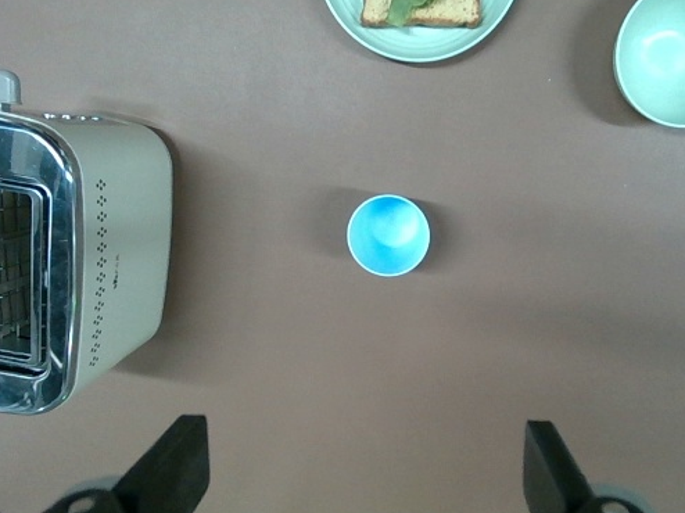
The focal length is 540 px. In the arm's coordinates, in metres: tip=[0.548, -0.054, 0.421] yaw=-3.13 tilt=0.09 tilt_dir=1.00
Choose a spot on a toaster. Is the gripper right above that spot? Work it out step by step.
Toaster: at (61, 194)
Where the gripper would land: (411, 240)
Gap right in the picture ≈ -0.261 m
Gap up in the picture ≈ 0.064 m
Picture right, in the arm's axes = (cos(yaw), sin(yaw)) = (cos(-3.13), sin(-3.13)) = (-1.000, -0.012)
Picture up, in the arm's axes = (-sin(yaw), cos(yaw)) = (0.012, -1.000)
Move = gap right * picture right + gap up * picture up = -0.261 * (-1.000, -0.012) + 0.064 * (0.012, -1.000) = (0.262, -0.061) m
New position = tip + move = (0.548, -0.054) + (0.262, -0.061) = (0.810, -0.115) m
Length of the move = sqrt(0.262^2 + (-0.061)^2) = 0.269 m
Lined up (within 0.02 m)? 0.269 >= 0.02, so no
